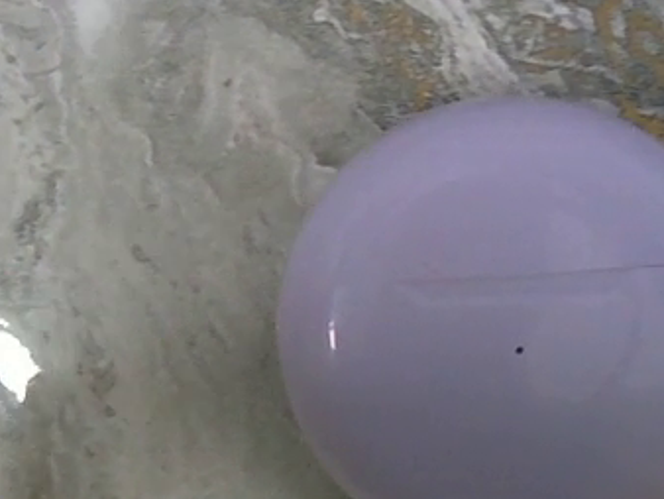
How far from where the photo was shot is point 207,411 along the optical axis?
9.9 centimetres

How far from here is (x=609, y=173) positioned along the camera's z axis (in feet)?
0.292

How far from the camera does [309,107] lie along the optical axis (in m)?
0.095

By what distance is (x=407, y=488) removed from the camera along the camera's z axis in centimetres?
8.3

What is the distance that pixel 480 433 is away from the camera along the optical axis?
0.087 m

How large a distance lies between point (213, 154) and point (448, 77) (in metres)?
0.030

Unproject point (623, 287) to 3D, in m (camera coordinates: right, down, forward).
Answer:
(0.033, 0.004, 0.087)

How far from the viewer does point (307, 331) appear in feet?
0.311

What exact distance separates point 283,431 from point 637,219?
5.0 cm

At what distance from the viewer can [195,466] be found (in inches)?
3.93

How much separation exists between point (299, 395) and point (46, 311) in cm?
3.5

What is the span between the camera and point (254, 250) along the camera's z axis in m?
0.097

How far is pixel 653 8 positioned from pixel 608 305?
0.035 metres

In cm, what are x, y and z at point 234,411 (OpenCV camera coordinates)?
(-1.3, 2.1, 9.9)

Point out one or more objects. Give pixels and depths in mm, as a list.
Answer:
- closed round lavender charging case (519, 327): 88 mm
